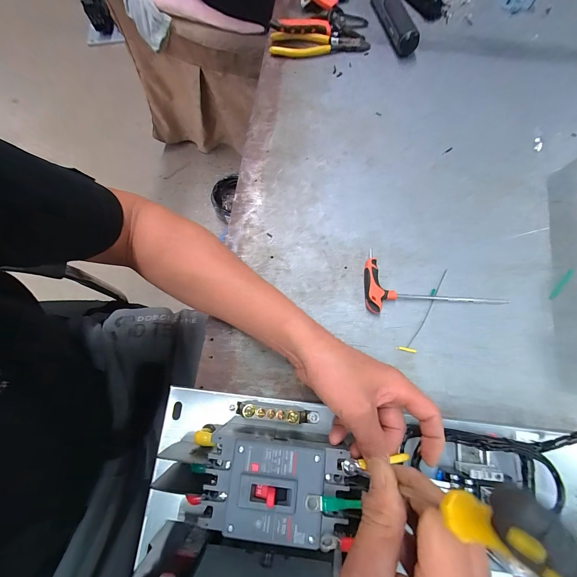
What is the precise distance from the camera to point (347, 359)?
0.817ft

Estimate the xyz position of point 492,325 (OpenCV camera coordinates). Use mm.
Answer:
(263, 48, 357)

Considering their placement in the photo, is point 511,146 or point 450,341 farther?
point 511,146

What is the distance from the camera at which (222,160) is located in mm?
1117

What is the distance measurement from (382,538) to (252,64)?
0.989 metres

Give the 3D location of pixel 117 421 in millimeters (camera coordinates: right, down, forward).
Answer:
(-233, 182, 378)

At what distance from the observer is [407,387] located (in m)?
0.257

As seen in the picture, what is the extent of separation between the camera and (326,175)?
1.378 ft

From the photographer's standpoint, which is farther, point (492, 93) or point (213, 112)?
point (213, 112)

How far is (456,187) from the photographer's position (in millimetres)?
414

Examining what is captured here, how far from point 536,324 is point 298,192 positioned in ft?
1.186

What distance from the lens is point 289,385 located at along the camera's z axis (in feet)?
1.107

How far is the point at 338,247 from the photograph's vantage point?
0.385 m

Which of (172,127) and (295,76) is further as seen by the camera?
(172,127)

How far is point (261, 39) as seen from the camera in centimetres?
72.8

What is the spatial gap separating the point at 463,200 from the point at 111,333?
0.578 metres

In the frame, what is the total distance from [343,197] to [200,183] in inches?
33.31

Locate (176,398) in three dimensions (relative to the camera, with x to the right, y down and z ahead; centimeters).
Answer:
(-13.1, 12.9, 32.4)

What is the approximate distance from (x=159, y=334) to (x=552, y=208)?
0.619m

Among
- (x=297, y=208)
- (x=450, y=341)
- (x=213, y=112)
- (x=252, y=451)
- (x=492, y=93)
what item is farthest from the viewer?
(x=213, y=112)

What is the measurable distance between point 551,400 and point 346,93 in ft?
1.704

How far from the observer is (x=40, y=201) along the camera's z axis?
247 millimetres

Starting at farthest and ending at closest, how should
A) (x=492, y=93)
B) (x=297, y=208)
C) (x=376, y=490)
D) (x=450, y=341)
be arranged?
(x=492, y=93)
(x=297, y=208)
(x=450, y=341)
(x=376, y=490)
